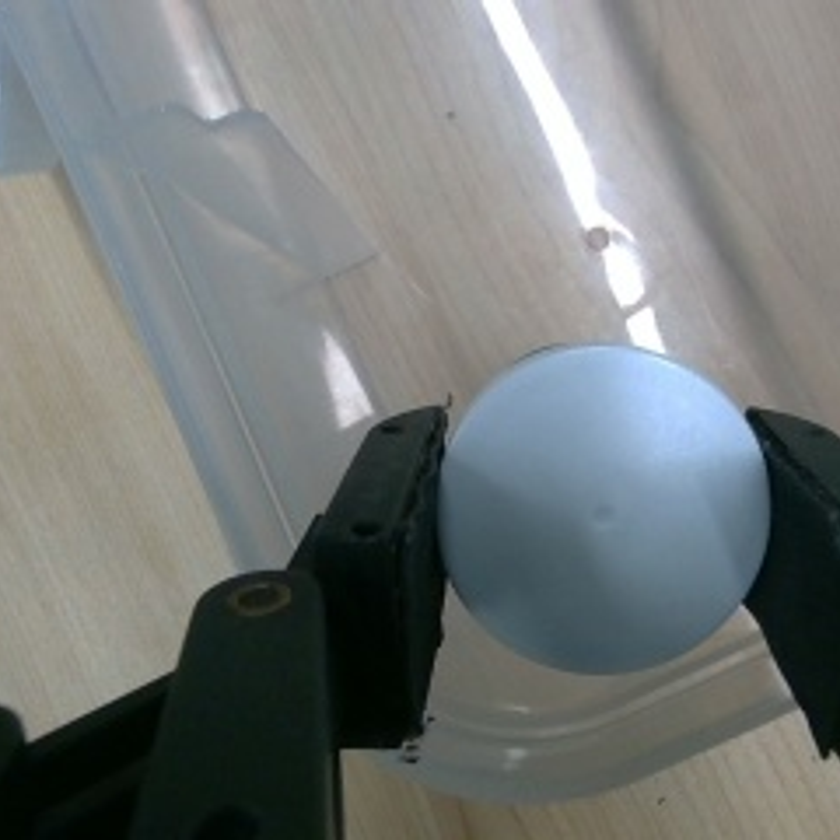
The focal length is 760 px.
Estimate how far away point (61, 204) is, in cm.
19.3
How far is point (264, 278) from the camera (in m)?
0.194
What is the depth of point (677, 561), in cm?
8.2
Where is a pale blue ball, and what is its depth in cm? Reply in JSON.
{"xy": [600, 509], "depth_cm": 8.2}
